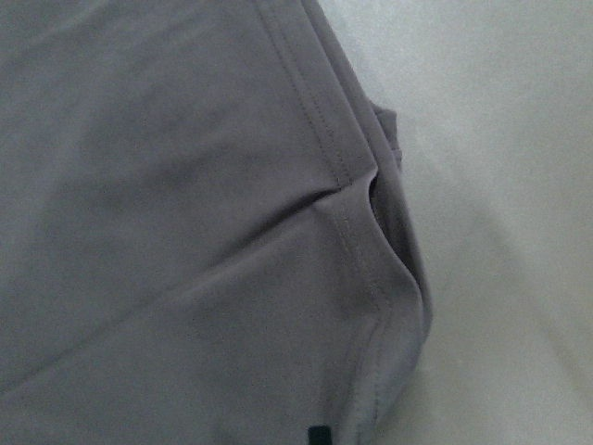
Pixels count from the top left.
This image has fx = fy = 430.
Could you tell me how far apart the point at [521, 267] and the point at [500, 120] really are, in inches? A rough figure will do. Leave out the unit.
3
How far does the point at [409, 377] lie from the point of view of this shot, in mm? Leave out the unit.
193
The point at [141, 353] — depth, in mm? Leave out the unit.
214
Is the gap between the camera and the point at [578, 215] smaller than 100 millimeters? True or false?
false
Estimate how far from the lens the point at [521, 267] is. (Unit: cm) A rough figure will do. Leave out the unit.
19
